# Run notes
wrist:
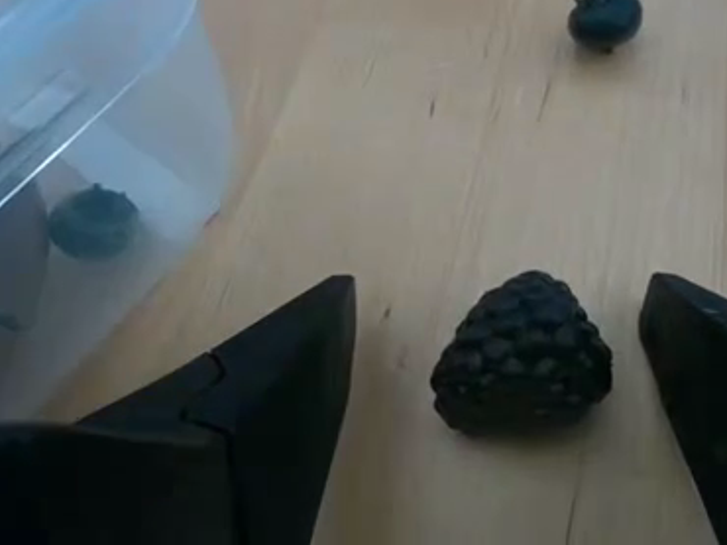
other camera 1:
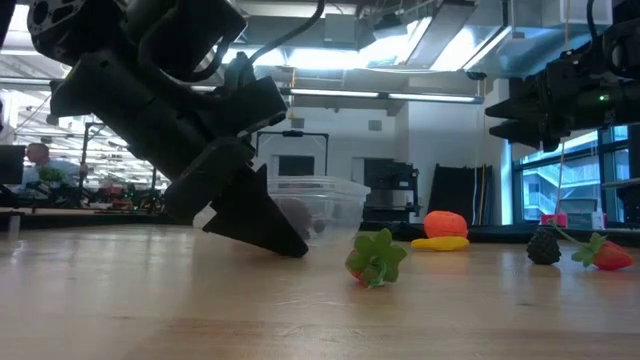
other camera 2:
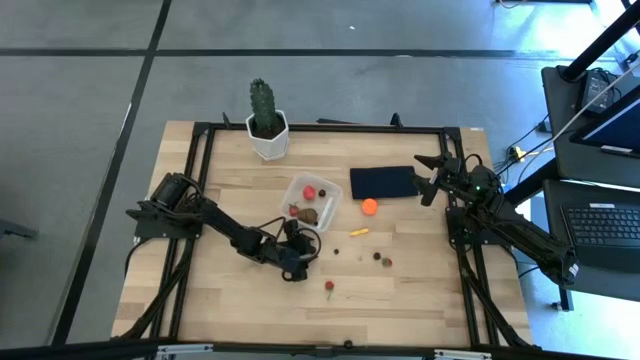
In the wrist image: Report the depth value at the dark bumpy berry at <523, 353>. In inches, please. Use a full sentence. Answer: The dark bumpy berry at <523, 353> is at a depth of 3.7 in.
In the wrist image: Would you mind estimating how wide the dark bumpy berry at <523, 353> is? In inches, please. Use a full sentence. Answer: The dark bumpy berry at <523, 353> is approximately 1.1 in in width.
